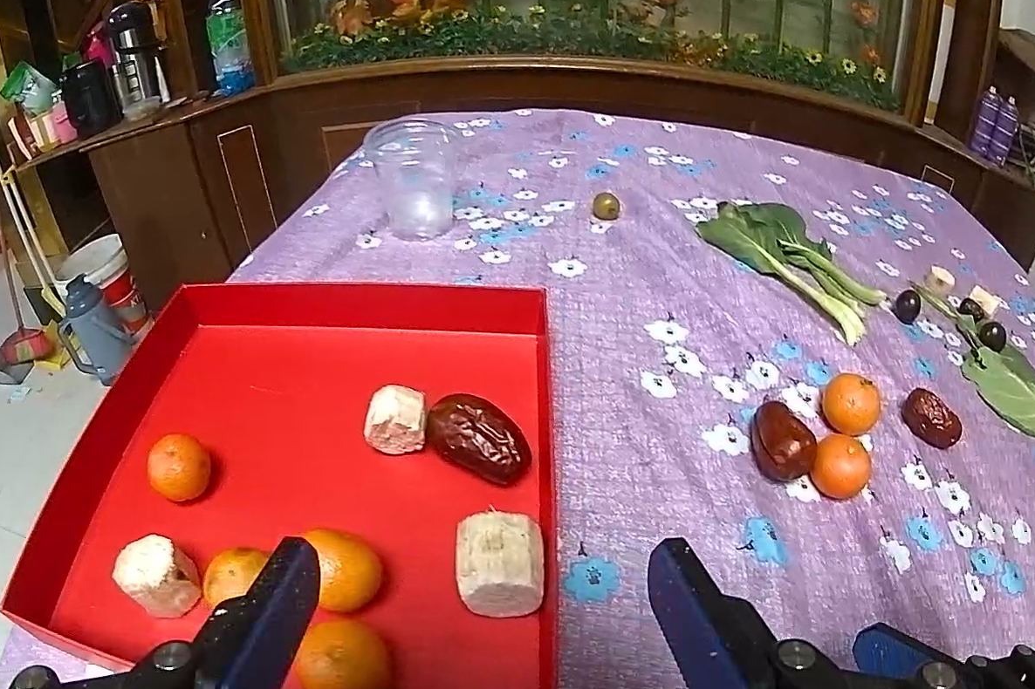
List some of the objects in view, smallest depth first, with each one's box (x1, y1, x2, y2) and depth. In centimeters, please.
white yam piece: [456, 511, 545, 617], 18.4 cm
white yam piece: [113, 535, 202, 617], 18.4 cm
brown dried date: [751, 400, 817, 482], 23.0 cm
brown dried date: [426, 393, 531, 486], 23.9 cm
white yam piece: [364, 385, 427, 455], 24.0 cm
brown dried date: [901, 388, 963, 449], 24.4 cm
green leafy vegetable: [696, 203, 884, 346], 37.5 cm
clear plastic container: [363, 118, 458, 240], 37.6 cm
small green fruit: [592, 192, 621, 222], 43.2 cm
blue thermos flask: [58, 276, 134, 386], 136.8 cm
white bucket: [60, 235, 148, 332], 142.7 cm

